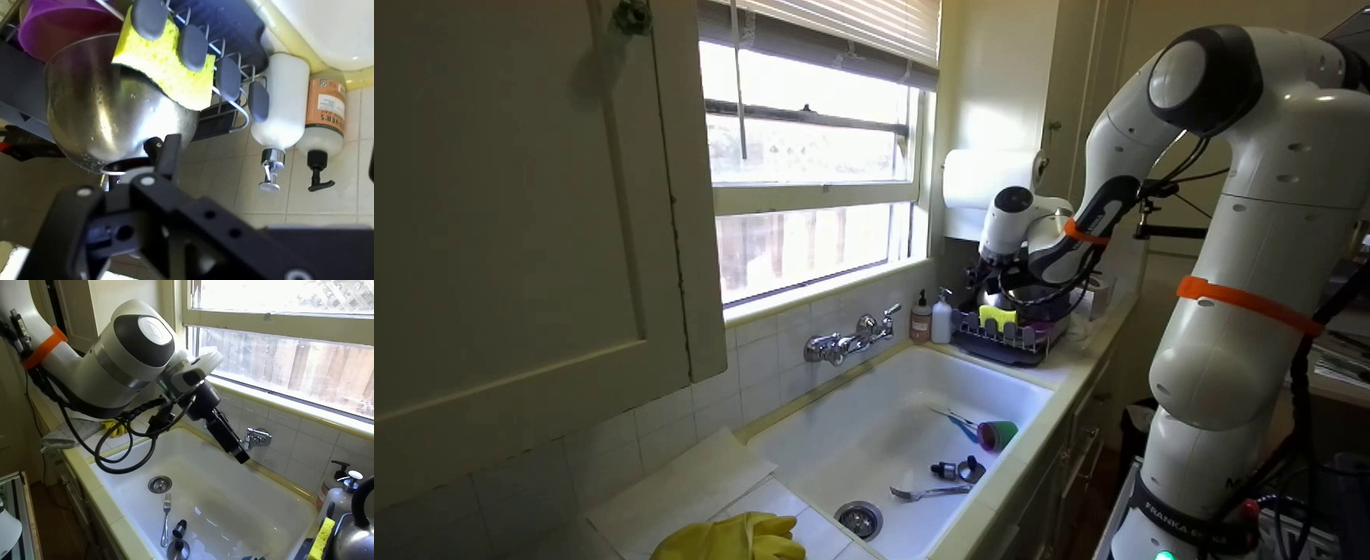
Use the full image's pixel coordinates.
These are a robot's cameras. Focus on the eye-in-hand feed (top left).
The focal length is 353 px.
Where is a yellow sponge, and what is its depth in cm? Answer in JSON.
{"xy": [168, 64], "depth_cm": 36.2}
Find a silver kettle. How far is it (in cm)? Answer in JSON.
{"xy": [110, 99], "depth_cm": 37.5}
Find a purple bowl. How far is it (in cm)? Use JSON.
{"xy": [61, 18], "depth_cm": 40.0}
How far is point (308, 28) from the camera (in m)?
0.517
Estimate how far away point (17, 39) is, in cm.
53.4
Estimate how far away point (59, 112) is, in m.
0.394
